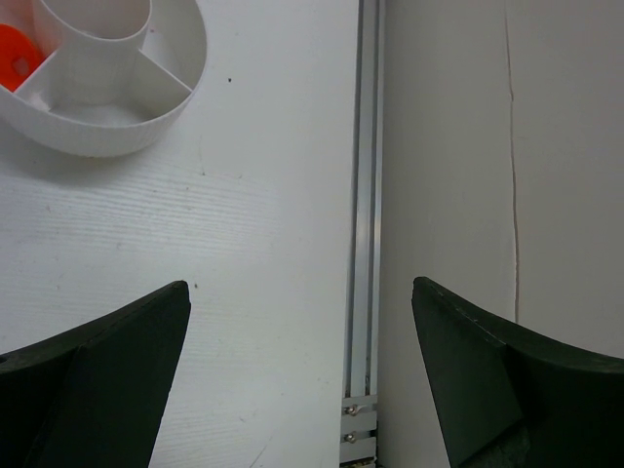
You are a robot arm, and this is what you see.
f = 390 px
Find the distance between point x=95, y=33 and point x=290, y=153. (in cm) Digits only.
20.3
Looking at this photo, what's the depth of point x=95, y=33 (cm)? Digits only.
28.6
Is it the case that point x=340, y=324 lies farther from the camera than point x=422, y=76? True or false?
False
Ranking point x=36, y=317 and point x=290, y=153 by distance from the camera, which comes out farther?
point x=290, y=153
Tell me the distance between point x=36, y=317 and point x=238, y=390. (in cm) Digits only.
17.6
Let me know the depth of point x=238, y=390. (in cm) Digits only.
35.8
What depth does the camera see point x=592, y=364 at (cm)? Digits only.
6.4
